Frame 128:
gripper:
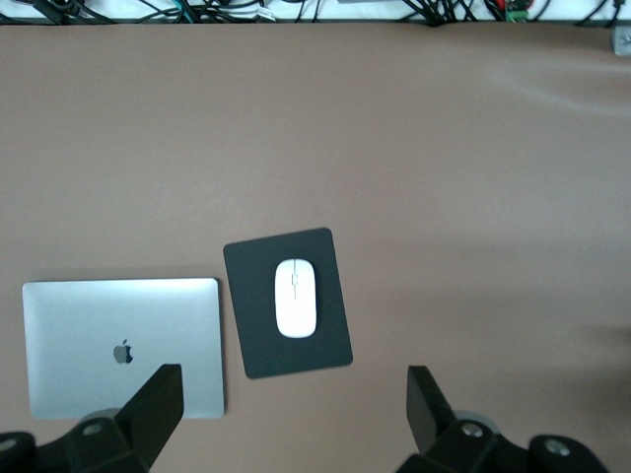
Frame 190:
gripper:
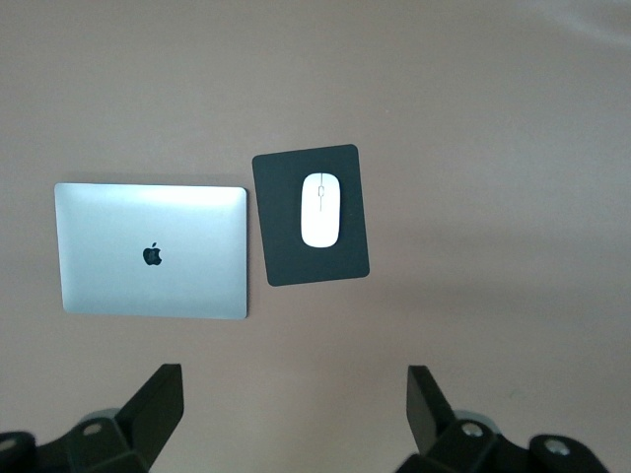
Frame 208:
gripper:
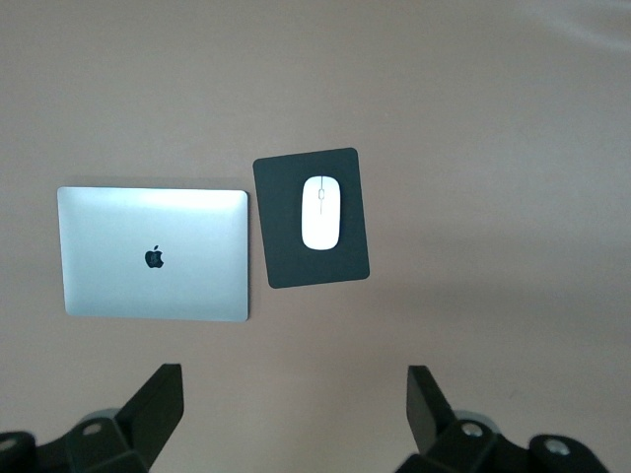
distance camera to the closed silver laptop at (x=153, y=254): 61.0cm.
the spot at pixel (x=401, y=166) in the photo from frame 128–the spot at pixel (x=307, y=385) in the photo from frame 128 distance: 35.5cm.
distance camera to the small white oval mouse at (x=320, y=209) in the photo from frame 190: 57.7cm.
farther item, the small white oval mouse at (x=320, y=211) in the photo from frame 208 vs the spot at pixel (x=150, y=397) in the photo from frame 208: The small white oval mouse at (x=320, y=211) in the photo from frame 208.
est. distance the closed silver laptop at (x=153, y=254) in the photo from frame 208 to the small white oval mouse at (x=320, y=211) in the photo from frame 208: 27.8cm.
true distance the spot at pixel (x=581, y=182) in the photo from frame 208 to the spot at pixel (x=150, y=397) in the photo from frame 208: 67.3cm.
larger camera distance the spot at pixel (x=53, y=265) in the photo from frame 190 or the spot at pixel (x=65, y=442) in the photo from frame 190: The spot at pixel (x=53, y=265) in the photo from frame 190.
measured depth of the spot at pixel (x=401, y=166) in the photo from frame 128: 55.5cm.
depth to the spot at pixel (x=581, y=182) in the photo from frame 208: 59.1cm.
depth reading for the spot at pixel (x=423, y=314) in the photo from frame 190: 61.9cm.
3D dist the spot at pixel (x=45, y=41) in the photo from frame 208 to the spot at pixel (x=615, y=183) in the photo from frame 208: 90.5cm.
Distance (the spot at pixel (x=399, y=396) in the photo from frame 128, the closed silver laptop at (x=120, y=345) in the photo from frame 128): 42.6cm.
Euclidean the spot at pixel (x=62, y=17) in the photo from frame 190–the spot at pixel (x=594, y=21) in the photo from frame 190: 78.4cm.
